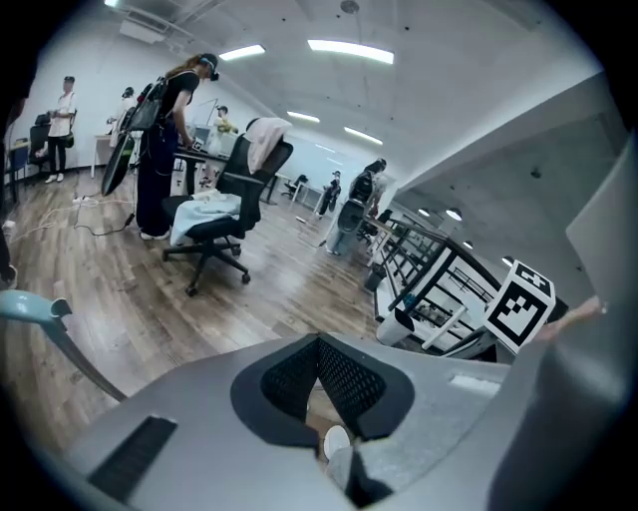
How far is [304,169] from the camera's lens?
526.3 cm

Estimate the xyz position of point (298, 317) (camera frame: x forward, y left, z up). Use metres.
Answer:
(1.028, 0.137, -0.431)

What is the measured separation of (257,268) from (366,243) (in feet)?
12.196

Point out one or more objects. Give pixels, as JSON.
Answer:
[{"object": "white shoe", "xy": [337, 439]}]

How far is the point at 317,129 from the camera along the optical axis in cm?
456.3

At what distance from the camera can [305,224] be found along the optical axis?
319.6 cm

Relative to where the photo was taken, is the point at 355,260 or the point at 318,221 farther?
the point at 318,221

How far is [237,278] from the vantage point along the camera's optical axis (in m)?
1.068

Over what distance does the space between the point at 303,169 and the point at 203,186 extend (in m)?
3.787

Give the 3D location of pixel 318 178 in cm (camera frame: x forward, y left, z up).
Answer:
(524.7, -2.6, 295.9)

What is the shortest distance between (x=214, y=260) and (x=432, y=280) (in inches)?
76.43

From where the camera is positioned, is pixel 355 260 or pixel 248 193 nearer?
pixel 248 193

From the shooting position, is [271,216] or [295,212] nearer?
[271,216]

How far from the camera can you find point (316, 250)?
223.5 centimetres

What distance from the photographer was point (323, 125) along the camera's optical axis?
444.0cm

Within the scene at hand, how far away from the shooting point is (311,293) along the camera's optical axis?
132.9 cm

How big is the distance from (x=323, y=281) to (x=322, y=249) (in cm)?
90.9

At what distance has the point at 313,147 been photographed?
488.3cm
